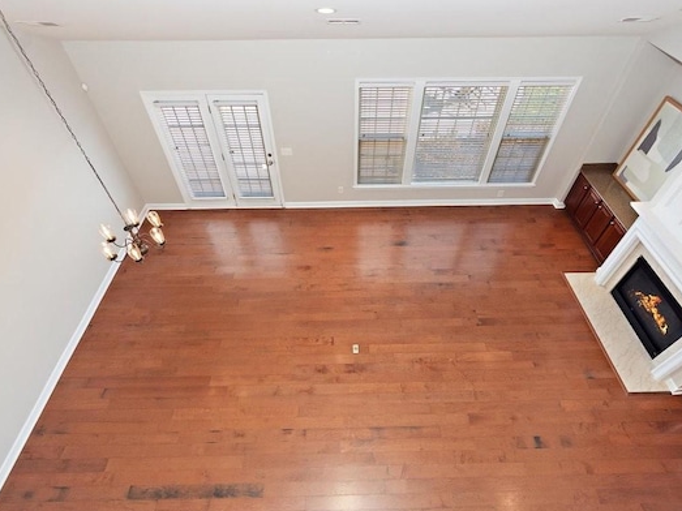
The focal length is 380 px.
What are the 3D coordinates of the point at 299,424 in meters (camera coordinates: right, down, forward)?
(-0.42, 1.69, 3.79)

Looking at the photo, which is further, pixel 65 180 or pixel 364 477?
pixel 65 180

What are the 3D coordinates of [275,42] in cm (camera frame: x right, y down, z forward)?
(-75, -247, 439)

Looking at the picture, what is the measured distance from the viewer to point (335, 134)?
5255 mm

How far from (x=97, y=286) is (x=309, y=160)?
130 inches

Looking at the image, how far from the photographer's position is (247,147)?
5455 mm

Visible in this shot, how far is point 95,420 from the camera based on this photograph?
3872mm

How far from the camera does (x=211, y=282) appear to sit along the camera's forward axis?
5.11m

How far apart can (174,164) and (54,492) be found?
409 cm

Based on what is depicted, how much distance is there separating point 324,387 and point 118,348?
8.12 ft

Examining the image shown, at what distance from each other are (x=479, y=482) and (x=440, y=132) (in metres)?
4.25

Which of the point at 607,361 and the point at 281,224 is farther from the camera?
the point at 281,224

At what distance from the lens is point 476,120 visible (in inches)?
203

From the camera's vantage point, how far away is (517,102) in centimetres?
493

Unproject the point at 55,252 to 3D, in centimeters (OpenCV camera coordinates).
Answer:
(-318, -4, 426)

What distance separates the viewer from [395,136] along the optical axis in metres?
5.34

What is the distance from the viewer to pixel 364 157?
556 centimetres

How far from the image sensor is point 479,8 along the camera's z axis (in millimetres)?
2700

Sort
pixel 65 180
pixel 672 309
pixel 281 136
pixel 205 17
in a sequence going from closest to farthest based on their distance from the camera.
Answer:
pixel 205 17 < pixel 672 309 < pixel 65 180 < pixel 281 136

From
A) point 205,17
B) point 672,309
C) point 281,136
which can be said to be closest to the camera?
point 205,17

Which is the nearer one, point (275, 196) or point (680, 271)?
point (680, 271)

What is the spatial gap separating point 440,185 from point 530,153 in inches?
53.1

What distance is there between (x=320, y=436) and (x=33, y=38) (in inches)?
195
